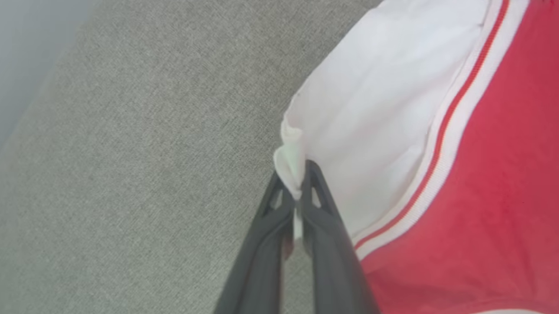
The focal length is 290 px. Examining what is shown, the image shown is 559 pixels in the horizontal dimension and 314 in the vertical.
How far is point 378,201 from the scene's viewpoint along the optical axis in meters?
0.155

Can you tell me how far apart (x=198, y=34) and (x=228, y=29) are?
2.2 centimetres

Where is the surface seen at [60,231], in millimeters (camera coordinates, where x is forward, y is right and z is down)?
(236, -166, 56)

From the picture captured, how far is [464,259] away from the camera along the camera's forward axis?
150mm

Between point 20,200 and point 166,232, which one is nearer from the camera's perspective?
point 166,232

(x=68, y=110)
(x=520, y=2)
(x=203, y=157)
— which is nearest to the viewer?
(x=520, y=2)

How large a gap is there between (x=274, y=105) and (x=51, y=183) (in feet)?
0.621

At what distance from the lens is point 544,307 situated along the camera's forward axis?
144mm

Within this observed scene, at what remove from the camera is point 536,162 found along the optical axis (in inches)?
5.48

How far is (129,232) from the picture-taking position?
21.5 cm

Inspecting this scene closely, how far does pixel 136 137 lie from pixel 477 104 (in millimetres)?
217

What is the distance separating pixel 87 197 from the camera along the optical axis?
22.6cm

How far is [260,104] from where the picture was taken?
0.182 metres

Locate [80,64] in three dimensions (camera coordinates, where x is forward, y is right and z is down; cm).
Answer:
(23.0, -15.0, -7.0)

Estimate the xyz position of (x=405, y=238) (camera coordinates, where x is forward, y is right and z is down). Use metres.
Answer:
(0.155, 0.071, 0.045)

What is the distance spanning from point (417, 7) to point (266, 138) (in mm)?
112

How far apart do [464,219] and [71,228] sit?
271 millimetres

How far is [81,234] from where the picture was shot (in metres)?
0.229

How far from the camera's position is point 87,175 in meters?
0.226

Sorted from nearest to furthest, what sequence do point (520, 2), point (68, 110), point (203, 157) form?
point (520, 2) → point (203, 157) → point (68, 110)

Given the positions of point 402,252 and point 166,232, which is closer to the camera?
point 402,252

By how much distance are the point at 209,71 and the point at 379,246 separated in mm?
150

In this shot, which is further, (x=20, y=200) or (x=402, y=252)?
(x=20, y=200)
